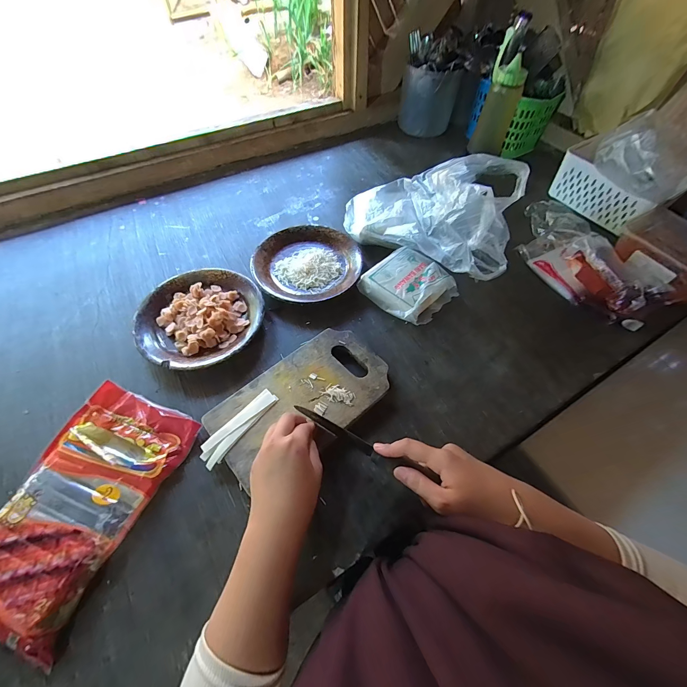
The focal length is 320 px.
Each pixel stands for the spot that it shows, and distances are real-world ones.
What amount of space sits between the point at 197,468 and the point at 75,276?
42.9 cm

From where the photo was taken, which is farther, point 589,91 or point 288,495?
point 589,91

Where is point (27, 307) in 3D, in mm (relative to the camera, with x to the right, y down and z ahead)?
(-508, -58, 509)

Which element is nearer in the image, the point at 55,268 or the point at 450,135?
the point at 55,268

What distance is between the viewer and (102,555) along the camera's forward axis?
325 mm

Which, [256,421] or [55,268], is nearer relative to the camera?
[256,421]

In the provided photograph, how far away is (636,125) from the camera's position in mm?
520

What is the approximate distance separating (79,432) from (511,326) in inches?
24.27

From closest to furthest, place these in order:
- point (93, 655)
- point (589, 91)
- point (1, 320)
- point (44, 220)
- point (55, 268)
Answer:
point (93, 655), point (1, 320), point (55, 268), point (44, 220), point (589, 91)

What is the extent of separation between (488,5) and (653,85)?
1.569ft

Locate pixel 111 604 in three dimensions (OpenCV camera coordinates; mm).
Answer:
(-228, 256, 311)

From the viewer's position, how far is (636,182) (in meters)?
0.538

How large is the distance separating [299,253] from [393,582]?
1.622 ft

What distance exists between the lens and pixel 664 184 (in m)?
0.499

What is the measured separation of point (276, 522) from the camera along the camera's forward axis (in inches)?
11.46

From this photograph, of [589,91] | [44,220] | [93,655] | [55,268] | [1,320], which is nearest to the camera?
[93,655]

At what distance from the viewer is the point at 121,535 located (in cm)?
33.8

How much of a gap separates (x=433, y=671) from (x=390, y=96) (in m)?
1.053

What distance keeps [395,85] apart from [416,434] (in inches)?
35.10

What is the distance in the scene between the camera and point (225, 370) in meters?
0.459

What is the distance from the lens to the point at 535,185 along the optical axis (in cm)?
82.7

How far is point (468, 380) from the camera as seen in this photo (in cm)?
45.7

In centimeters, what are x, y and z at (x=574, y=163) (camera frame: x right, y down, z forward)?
(45.9, -35.7, 62.7)
